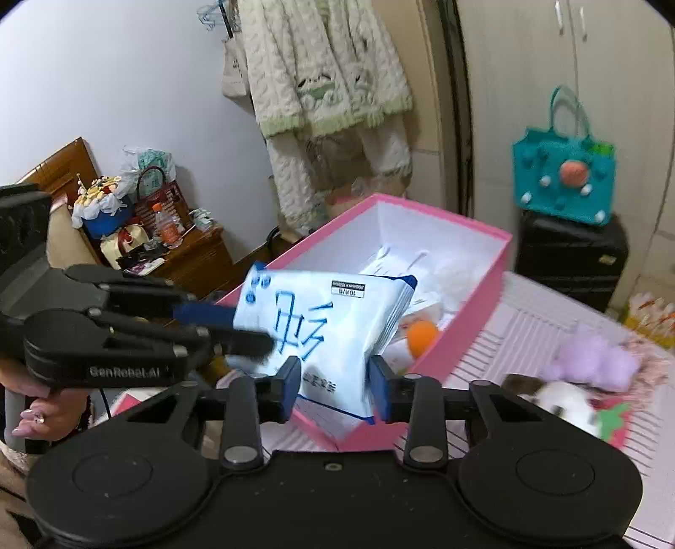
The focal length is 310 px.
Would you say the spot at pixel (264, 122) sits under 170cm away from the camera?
Yep.

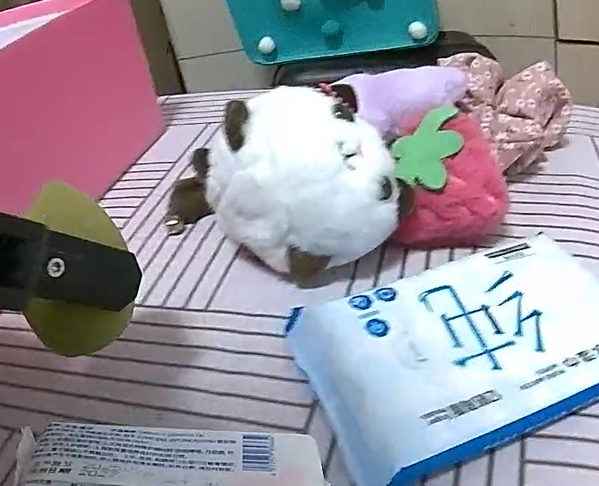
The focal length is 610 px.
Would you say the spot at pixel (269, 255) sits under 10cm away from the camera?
Nope.

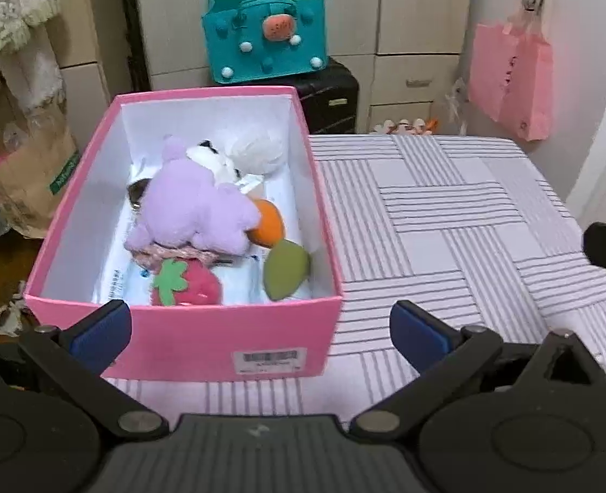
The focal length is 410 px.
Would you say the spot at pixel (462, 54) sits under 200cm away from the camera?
Yep.

